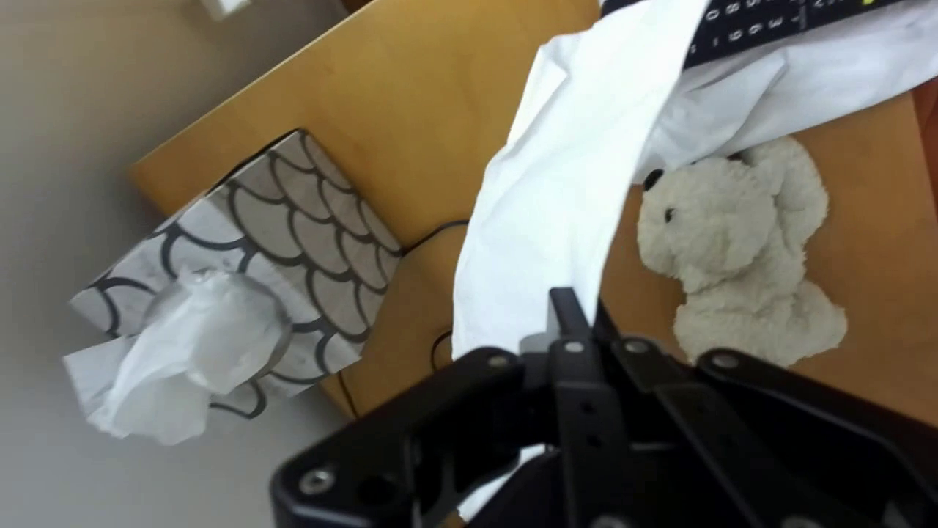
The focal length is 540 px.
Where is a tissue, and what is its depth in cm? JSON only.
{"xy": [213, 338], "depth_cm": 25.6}
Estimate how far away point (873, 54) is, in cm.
29.9
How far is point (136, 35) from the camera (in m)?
0.50
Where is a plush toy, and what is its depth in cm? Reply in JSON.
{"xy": [734, 211], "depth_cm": 29.8}
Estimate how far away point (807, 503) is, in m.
0.07
